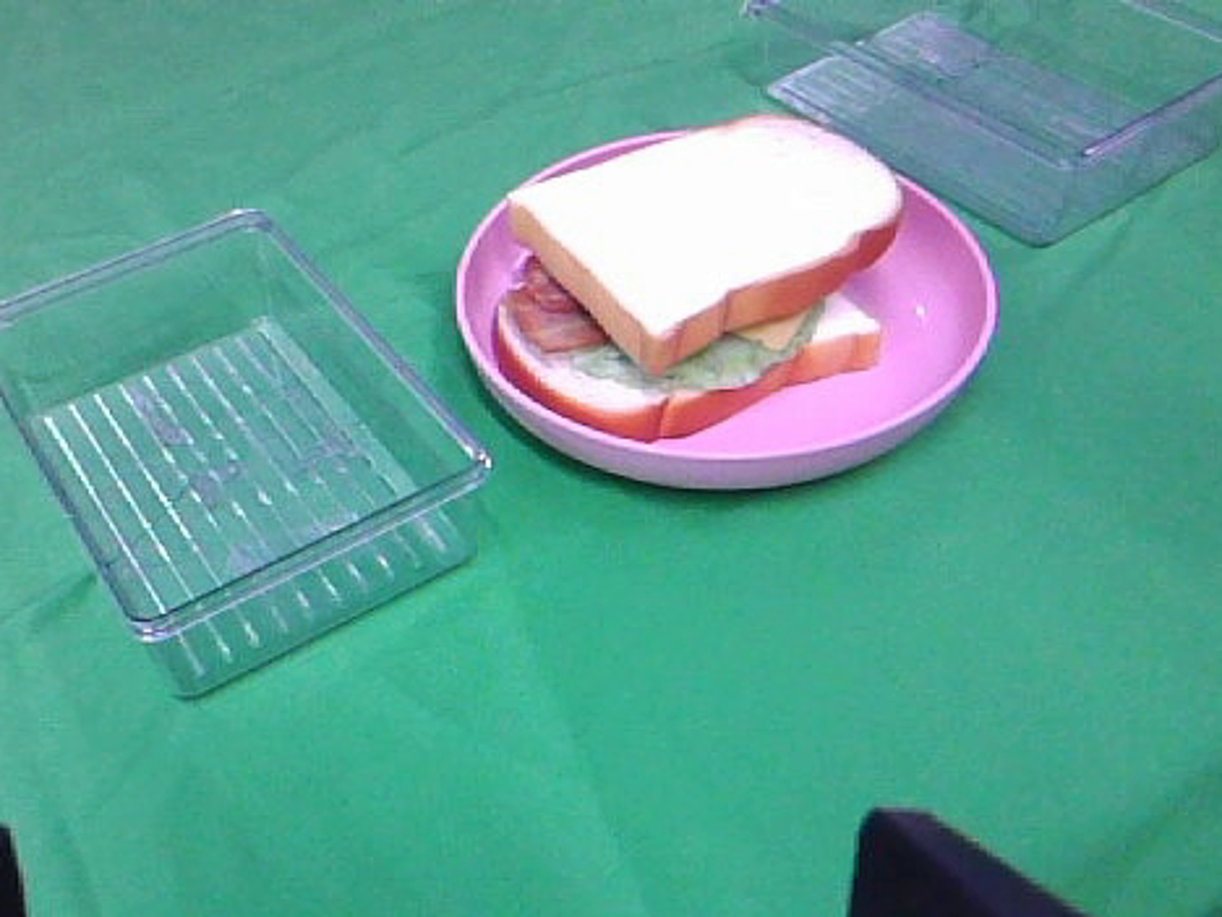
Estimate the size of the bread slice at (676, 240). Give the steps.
True span: about 13.6 cm
Edges: (570, 289), (870, 154)
Apparent span = sqrt((870 - 570)^2 + (289 - 154)^2) = 329 px
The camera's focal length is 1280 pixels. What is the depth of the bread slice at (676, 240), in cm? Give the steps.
Depth = focal length * true span / apparent span = 1280 * 13.6 / 329 = 52.9 cm
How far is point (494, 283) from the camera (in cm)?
54.9
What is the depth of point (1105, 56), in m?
0.637
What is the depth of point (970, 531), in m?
0.461
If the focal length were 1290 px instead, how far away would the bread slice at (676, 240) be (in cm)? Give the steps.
Depth = focal length * true span / apparent span = 1290 * 13.6 / 329 = 53.3 cm
